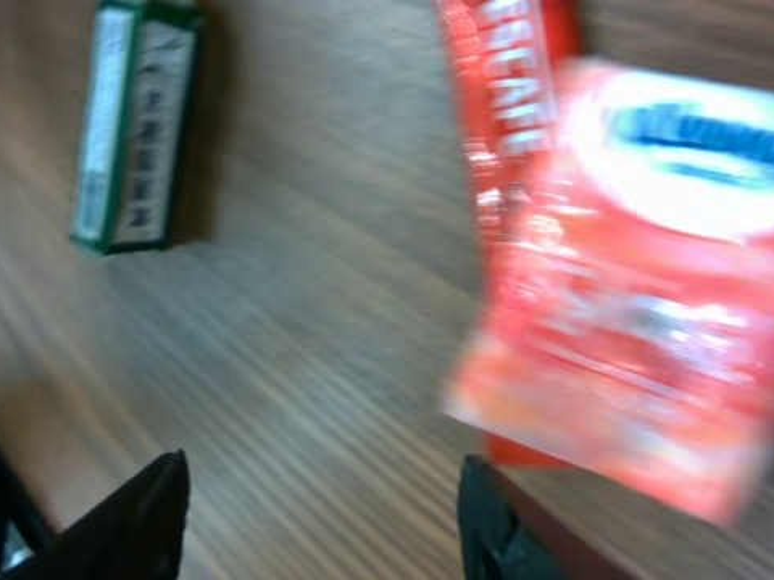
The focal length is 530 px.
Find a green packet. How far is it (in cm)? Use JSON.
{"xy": [145, 29], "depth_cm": 18.0}
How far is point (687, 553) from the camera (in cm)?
12.2
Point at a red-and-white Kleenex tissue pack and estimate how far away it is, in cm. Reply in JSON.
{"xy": [655, 332], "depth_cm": 8.9}
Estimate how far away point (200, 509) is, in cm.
23.4
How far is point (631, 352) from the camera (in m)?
0.09
